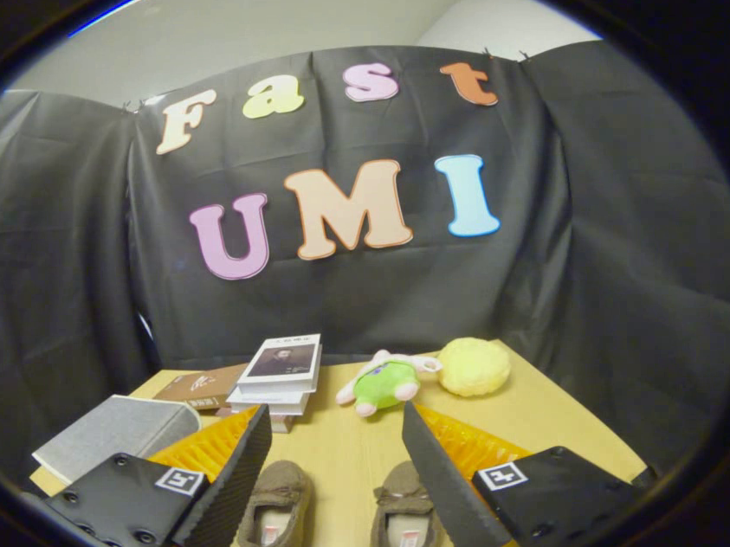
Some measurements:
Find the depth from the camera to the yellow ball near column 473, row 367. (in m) 0.521m
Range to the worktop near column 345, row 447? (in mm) 419mm
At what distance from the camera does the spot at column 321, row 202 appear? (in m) 0.870m
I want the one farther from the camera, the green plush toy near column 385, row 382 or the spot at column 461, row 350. The spot at column 461, row 350
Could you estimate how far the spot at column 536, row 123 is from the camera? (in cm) 75.3cm
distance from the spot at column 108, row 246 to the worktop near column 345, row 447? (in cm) 106.1cm
